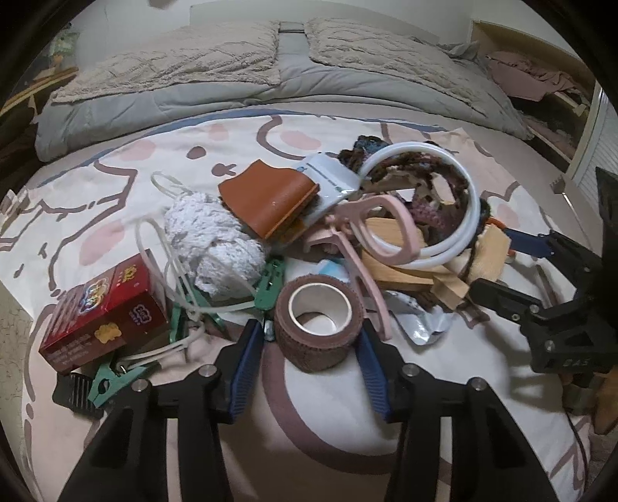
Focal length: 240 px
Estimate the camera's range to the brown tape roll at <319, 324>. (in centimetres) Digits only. 12.4
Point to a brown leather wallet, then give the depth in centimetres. <271, 197>, 13.6 cm
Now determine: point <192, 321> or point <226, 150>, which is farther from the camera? point <226, 150>
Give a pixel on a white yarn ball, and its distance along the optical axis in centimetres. <216, 239>, 11.7 cm
